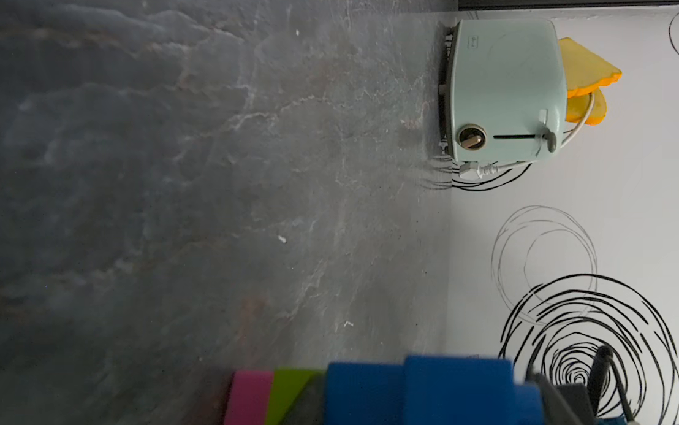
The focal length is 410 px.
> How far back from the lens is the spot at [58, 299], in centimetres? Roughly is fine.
9 cm
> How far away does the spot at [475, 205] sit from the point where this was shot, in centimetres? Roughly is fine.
76 cm
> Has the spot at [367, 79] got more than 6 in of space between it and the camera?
Yes
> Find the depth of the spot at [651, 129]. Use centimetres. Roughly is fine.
65 cm
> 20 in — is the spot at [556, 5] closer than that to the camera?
No
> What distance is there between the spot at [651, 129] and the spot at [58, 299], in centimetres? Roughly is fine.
85 cm
